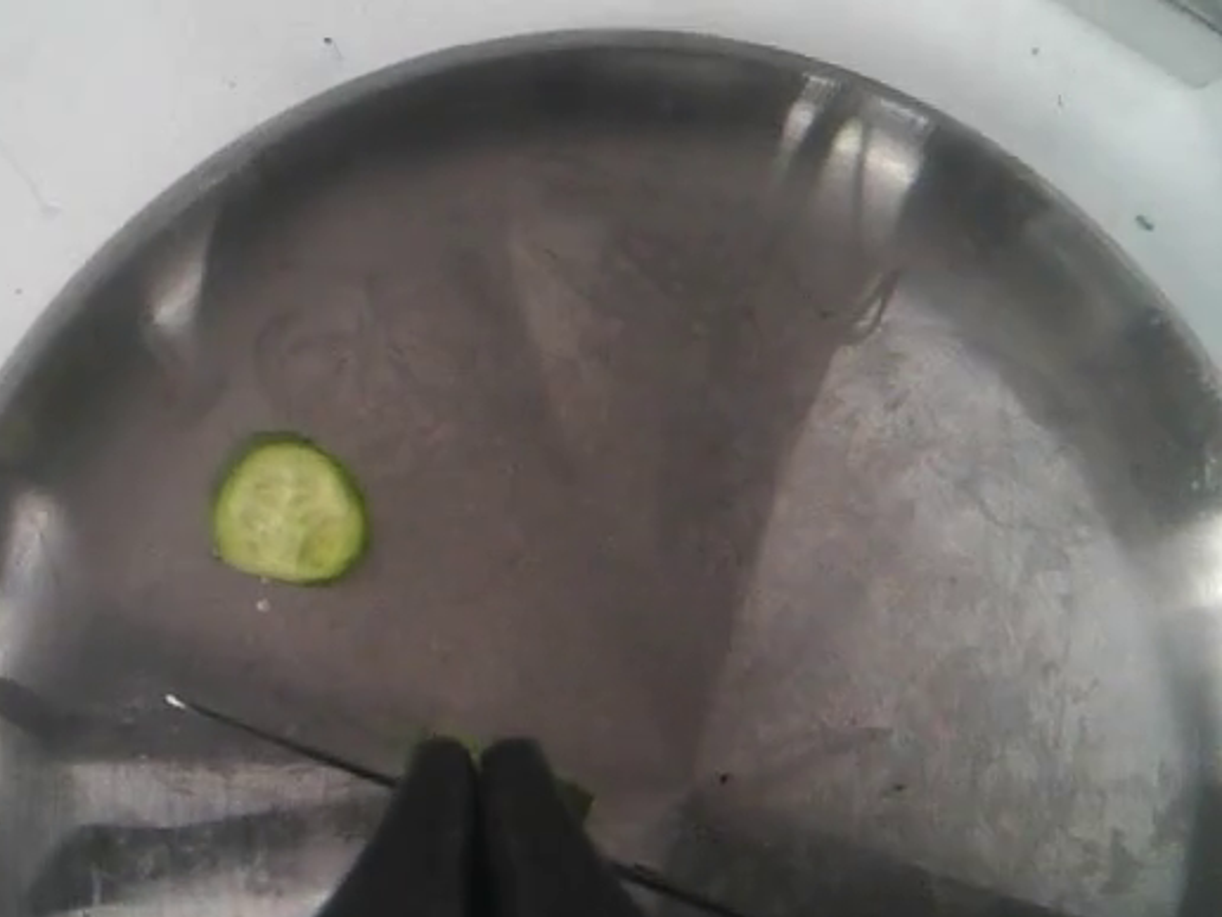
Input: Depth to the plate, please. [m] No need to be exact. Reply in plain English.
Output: The distance from the camera to the plate comes out to 0.23 m.
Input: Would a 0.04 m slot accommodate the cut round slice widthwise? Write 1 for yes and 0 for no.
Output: 1
